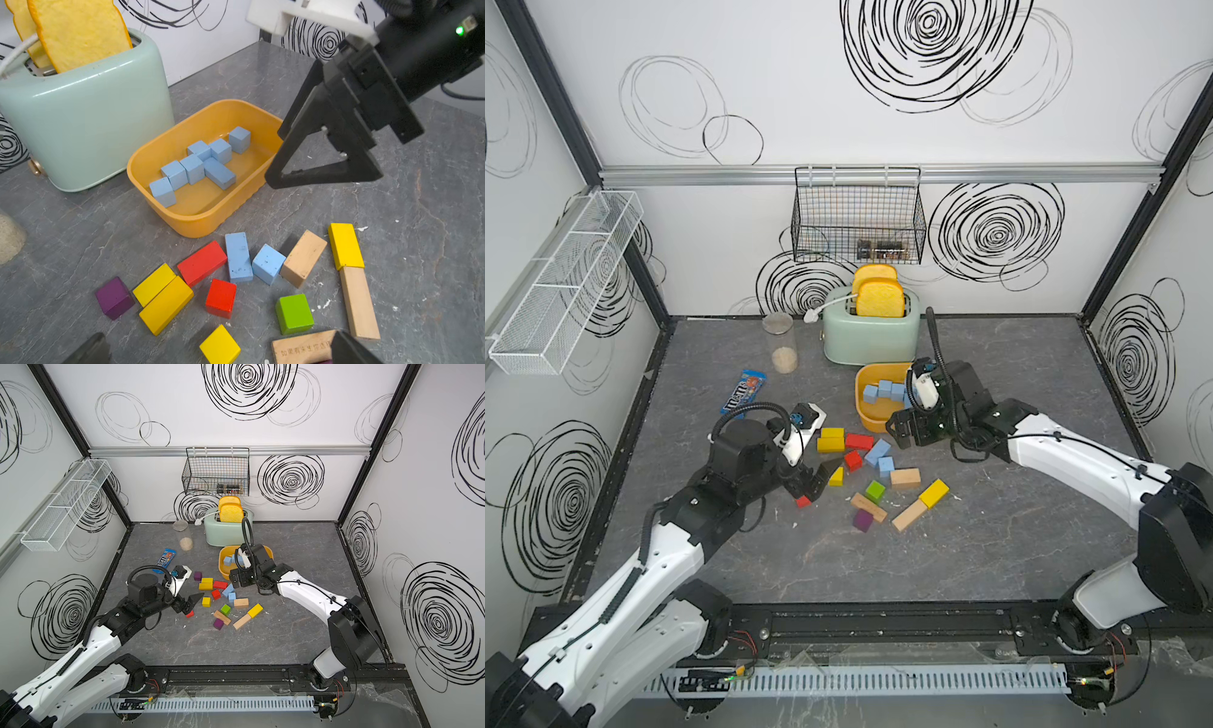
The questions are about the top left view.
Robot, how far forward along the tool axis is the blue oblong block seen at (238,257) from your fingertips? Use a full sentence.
Looking down the gripper's axis, the fingertips are behind the blue oblong block seen at (238,257) by 18.2 cm.
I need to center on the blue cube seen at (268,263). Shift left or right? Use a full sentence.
In the photo, the blue cube seen at (268,263) is found to the right of the gripper.
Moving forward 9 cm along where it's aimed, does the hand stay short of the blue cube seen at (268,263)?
Yes
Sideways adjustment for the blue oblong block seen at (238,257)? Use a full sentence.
Lining my fingers up with the blue oblong block seen at (238,257) takes a sideways move of 2.4 cm to the right.
